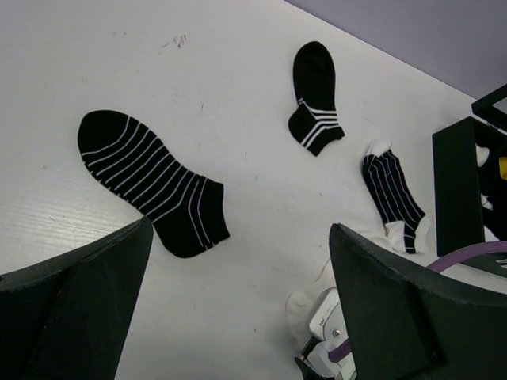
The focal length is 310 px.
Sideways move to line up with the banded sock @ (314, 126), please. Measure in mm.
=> right 97 millimetres
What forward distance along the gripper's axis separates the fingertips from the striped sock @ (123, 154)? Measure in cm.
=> 17.4 centimetres
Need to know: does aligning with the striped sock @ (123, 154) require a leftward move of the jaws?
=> yes
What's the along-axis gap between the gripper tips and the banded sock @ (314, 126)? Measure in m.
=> 0.302 metres
